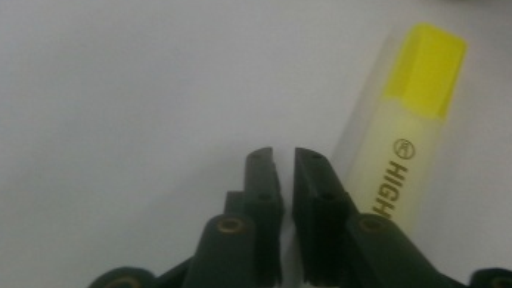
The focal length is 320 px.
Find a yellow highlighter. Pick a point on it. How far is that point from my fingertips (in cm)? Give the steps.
Where the fingertips would meet: pixel (279, 176), depth ≈ 11.4 cm
Yellow highlighter: pixel (396, 149), depth ≈ 10.8 cm
Ahead = object depth - fingertip depth = 10.8 - 11.4 = -0.6 cm
Right of the fingertips ≈ 3.9 cm
Down from the fingertips ≈ -0.9 cm
Total distance = √(ahead² + right² + down²) = √((-0.6)² + 3.9² + (-0.9)²) = 4.0 cm
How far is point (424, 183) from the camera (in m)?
0.120
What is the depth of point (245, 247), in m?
0.063
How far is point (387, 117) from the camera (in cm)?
11.6
